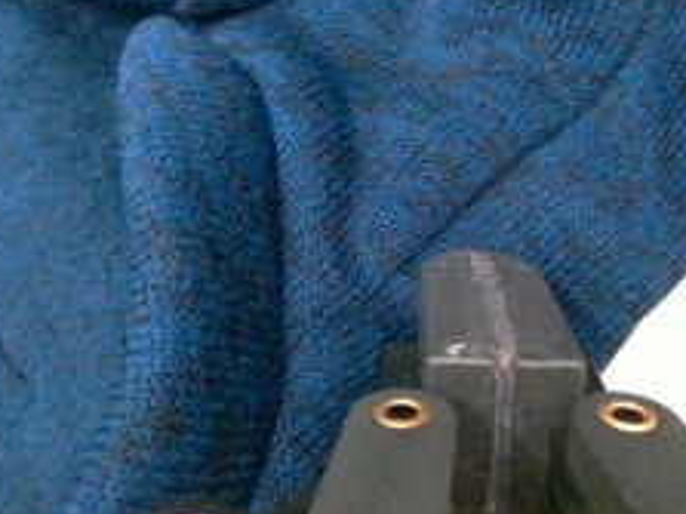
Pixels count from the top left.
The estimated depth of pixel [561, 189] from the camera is 11.3 cm.
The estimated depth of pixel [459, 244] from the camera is 11.3 cm.
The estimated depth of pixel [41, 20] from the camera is 16.2 cm.
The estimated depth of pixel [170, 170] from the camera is 10.2 cm.
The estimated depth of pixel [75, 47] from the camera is 15.3 cm.
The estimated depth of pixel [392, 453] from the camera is 6.6 cm.
